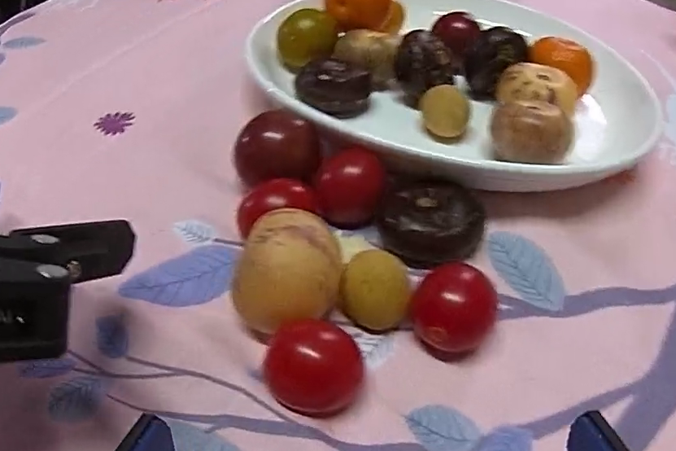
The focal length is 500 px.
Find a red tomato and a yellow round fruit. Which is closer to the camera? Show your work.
Red tomato: pixel (314, 370), depth ≈ 14.3 cm
Yellow round fruit: pixel (377, 286), depth ≈ 17.0 cm
Depths: 14.3 < 17.0
Closer: red tomato
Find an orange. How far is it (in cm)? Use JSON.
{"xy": [563, 54], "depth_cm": 26.9}
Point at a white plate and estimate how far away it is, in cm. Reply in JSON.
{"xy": [617, 120], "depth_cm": 27.5}
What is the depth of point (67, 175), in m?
0.225
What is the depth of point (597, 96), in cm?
30.1
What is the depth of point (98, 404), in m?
0.146
